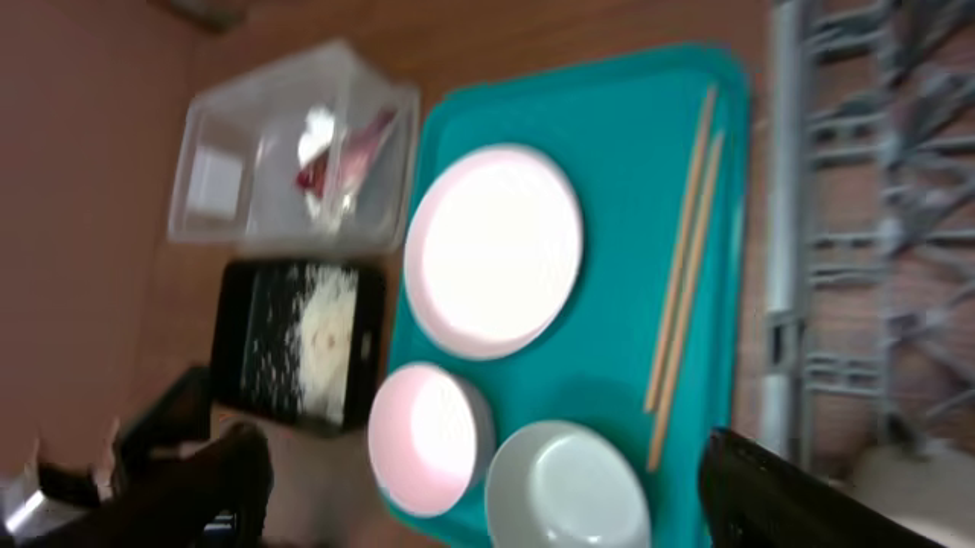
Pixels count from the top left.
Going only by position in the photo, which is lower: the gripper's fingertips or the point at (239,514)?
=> The point at (239,514).
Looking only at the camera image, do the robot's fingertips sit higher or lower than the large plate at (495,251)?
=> Lower.
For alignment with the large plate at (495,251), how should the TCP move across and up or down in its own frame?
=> Right: 0.9 cm, down: 9.6 cm.
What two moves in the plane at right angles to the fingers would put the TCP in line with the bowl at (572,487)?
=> Right: 6.5 cm, down: 22.9 cm.
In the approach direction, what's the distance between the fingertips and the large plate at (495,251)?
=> 33.7 cm.
